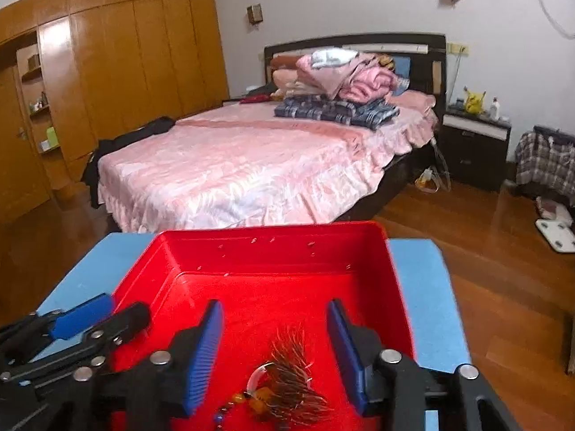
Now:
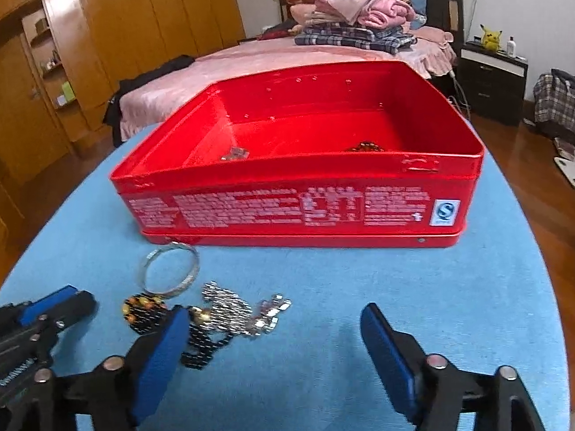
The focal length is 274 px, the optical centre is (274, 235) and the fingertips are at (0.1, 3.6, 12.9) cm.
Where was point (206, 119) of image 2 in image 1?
[162, 265]
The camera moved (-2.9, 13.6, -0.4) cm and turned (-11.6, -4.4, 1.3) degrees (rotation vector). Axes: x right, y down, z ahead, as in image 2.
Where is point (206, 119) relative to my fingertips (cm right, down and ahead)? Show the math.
Match in image 1: (162, 265)
Lens distortion: too large to triangulate
Depth by eye ≈ 30.6 cm
Right of the camera ≈ -8.3 cm
Down from the camera ≈ -14.1 cm
Offset = (right, down, depth) - fingertips = (-8.3, -14.1, 30.6) - (0.1, 3.6, 12.9) = (-8.4, -17.7, 17.7) cm
Between the fingers? no
